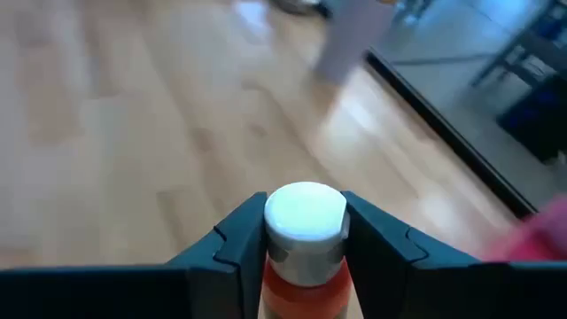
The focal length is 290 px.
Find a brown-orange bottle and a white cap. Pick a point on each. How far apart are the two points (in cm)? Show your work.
Brown-orange bottle: pixel (306, 288), depth ≈ 8.9 cm
White cap: pixel (306, 216), depth ≈ 8.7 cm
Difference in the image plane ≈ 2.3 cm
Depth difference = 8.9 - 8.7 = 0.2 cm
Total distance = √(difference in the image plane² + depth difference²) = √(2.3² + 0.2²) = 2.3 cm
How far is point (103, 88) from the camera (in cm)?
31.1
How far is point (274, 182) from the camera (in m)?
0.30
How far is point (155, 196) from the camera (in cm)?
25.4
